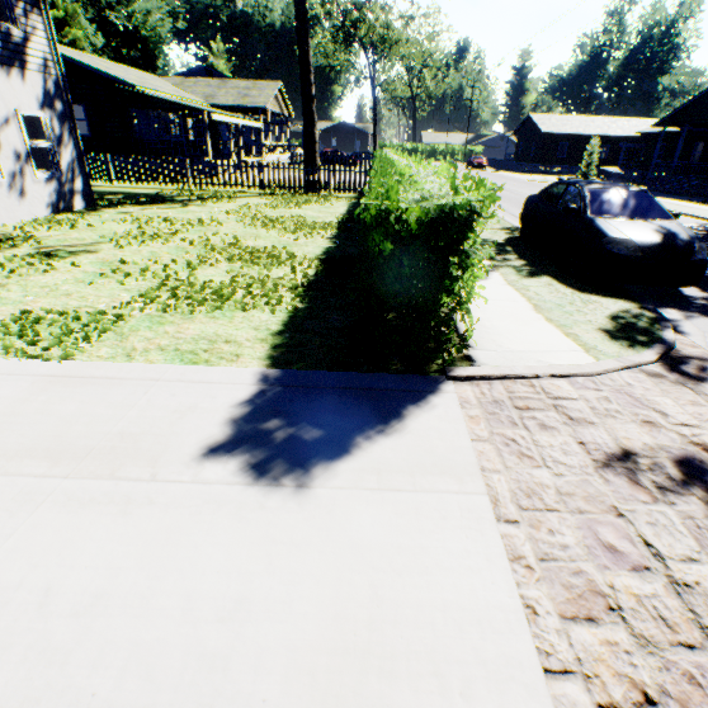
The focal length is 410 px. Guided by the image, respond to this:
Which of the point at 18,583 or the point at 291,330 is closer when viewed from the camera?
the point at 18,583

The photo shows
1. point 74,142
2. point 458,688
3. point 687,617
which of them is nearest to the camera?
point 458,688

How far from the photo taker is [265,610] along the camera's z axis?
205cm

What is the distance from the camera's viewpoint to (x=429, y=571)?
7.32ft

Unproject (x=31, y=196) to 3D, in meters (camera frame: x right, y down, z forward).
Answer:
(-8.50, -4.19, 11.08)

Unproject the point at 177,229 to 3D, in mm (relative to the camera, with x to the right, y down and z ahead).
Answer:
(-4478, -3197, 10504)

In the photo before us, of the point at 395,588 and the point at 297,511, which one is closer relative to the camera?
the point at 395,588

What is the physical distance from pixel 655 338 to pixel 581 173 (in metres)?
36.9

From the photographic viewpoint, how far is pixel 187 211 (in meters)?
13.2

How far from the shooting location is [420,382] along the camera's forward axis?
3.99m

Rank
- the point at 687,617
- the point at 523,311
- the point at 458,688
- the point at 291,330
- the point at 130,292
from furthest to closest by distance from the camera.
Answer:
1. the point at 130,292
2. the point at 523,311
3. the point at 291,330
4. the point at 687,617
5. the point at 458,688

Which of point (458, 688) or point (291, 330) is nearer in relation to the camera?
point (458, 688)

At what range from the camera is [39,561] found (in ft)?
7.54

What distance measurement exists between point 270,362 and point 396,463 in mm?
1950

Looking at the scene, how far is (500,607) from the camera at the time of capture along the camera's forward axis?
206 cm

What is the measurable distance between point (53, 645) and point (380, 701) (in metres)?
1.48

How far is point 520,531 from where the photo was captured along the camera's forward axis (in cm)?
247

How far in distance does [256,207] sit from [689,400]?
44.4ft

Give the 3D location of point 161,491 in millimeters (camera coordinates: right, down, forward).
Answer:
(-1242, 891, 2734)

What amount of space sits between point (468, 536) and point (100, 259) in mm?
8123

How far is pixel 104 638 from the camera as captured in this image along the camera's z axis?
195 centimetres

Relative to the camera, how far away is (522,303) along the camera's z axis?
19.2ft

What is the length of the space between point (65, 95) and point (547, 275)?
14.2 m
